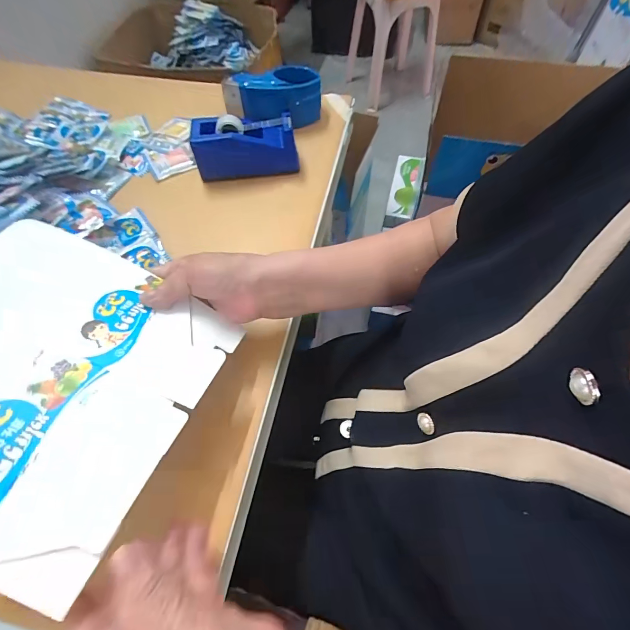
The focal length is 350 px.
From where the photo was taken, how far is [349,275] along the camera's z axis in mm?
363

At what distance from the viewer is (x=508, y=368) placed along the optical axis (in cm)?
20.6

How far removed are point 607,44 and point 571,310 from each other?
107.9 centimetres

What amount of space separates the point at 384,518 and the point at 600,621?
0.168 meters

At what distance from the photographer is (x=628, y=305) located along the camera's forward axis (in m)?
0.155

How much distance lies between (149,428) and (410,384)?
20.7cm

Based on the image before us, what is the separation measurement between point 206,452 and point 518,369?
11.11 inches

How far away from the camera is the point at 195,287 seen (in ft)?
1.065

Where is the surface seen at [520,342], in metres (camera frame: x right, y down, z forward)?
(0.119, 0.016, 0.203)

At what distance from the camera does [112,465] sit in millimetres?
254

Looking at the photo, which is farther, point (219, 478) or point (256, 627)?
point (219, 478)

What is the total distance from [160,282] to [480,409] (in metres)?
0.301

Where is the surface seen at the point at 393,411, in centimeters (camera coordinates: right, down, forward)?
(7.3, 9.0, 32.7)

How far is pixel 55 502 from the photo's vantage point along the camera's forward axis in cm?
23.4

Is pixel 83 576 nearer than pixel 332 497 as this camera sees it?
Yes

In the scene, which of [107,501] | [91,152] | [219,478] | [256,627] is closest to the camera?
[256,627]

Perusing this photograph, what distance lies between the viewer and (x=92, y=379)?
0.280 m

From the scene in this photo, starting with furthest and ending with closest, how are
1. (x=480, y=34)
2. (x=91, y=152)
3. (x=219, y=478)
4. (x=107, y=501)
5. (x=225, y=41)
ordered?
(x=480, y=34) → (x=225, y=41) → (x=91, y=152) → (x=219, y=478) → (x=107, y=501)

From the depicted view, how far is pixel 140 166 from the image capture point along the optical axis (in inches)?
21.58

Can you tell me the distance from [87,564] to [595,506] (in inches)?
11.27

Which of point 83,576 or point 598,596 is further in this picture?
point 83,576

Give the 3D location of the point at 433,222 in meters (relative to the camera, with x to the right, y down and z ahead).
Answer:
(0.129, -0.100, 0.381)

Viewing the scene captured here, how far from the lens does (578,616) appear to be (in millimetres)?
157
